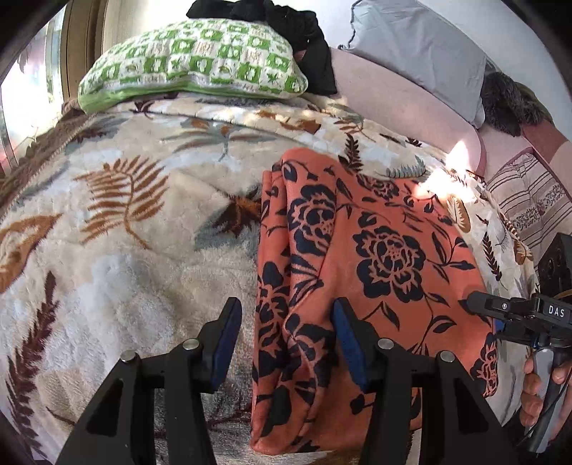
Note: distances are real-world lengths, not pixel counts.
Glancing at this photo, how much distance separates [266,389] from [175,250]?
4.85 inches

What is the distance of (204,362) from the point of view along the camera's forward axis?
68 millimetres

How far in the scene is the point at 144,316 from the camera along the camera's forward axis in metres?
0.119

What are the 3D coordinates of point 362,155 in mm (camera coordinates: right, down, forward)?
(145, -169, 368)

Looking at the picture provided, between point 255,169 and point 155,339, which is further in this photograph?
point 255,169

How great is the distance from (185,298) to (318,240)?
101mm

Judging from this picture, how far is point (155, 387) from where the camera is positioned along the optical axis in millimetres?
60

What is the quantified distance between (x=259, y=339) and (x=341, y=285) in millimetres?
61

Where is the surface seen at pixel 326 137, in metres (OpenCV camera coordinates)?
(0.076, -0.196, 0.360)

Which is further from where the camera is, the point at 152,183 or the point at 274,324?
the point at 152,183

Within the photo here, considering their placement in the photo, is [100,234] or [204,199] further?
[204,199]

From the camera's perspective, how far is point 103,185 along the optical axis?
185 mm

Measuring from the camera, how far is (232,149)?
0.273 meters

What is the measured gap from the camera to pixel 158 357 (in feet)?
0.228

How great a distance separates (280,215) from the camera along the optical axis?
17.4 centimetres

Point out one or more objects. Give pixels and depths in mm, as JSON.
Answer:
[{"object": "leaf-print blanket", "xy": [124, 233], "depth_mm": 146}]

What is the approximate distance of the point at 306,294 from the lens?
0.407ft

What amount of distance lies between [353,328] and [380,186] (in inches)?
7.69
